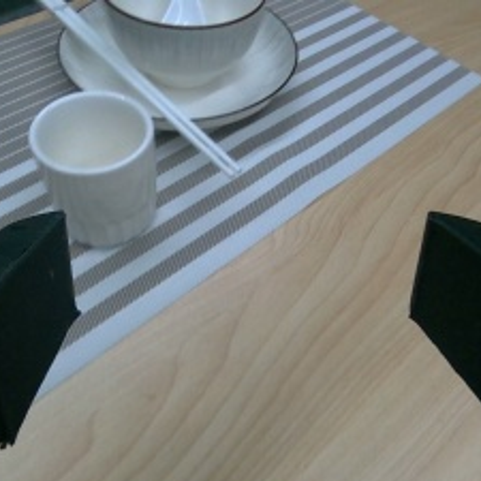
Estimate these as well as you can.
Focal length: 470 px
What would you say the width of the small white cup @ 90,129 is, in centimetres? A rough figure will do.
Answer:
6 centimetres
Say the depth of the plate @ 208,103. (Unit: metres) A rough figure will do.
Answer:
0.36 metres
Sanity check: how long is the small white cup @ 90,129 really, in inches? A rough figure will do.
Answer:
3 inches
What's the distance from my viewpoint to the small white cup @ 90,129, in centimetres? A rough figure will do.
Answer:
28 centimetres
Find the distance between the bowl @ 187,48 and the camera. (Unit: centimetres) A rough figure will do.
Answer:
30 centimetres
